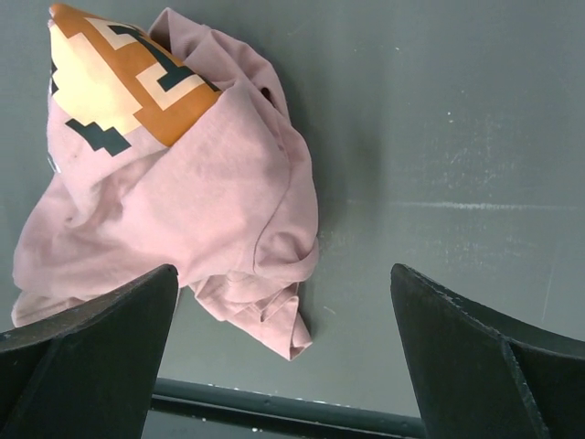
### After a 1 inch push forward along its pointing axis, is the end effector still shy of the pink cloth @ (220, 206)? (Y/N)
Y

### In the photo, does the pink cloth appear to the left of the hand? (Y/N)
Y

